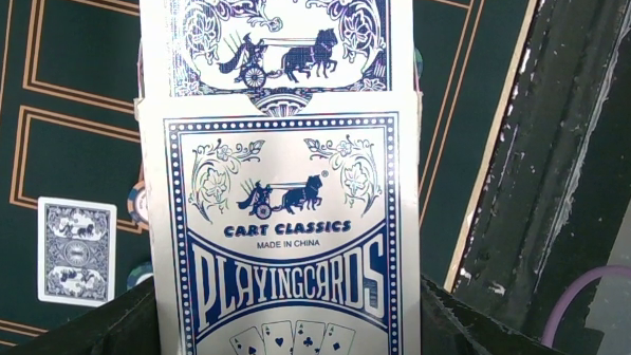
Query: Please report the distance between the lens and the blue-backed playing card at x=77, y=224. Use cm.
Result: 36.0 centimetres
Query: Am I right that the blue-backed playing card at x=77, y=224 is wider than 12 centimetres?
Result: no
